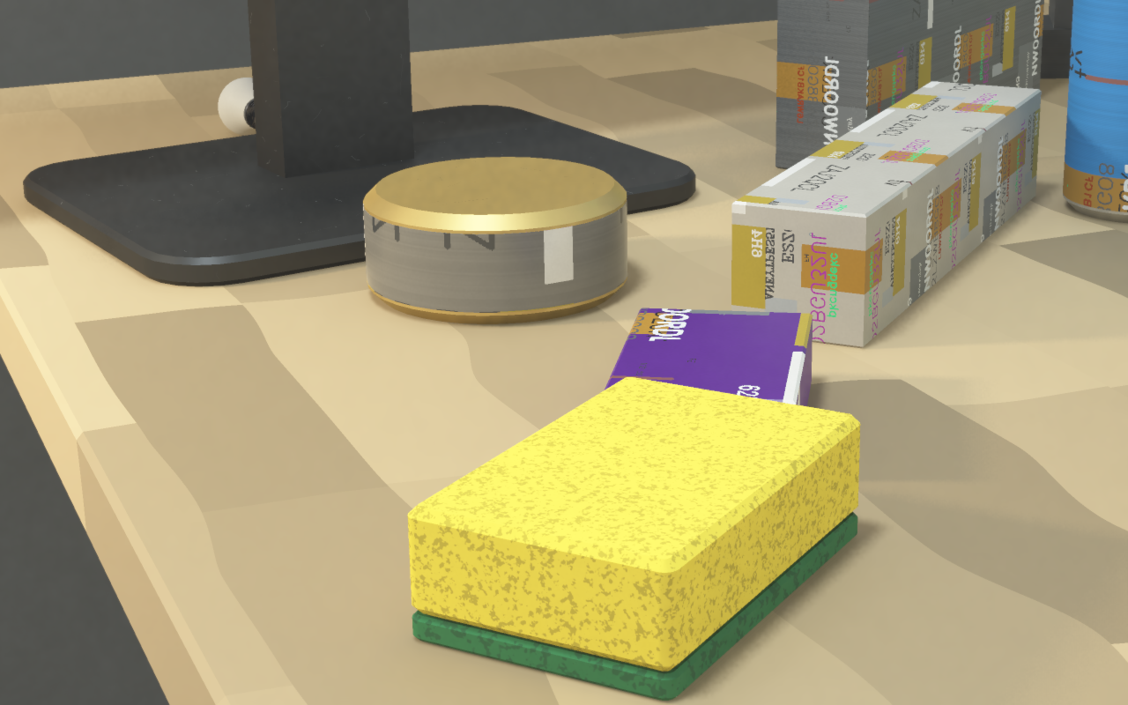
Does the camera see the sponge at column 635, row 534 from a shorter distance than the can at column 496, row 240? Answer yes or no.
Yes.

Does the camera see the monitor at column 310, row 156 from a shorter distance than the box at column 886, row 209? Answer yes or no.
No.

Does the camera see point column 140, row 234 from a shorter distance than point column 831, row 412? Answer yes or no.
No.

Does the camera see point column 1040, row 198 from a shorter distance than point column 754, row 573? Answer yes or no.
No.

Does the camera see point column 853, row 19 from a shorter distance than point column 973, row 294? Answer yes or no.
No.

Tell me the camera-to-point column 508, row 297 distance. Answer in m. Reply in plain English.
It's 0.664 m away.

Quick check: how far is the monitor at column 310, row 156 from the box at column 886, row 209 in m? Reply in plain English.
My estimate is 0.261 m.

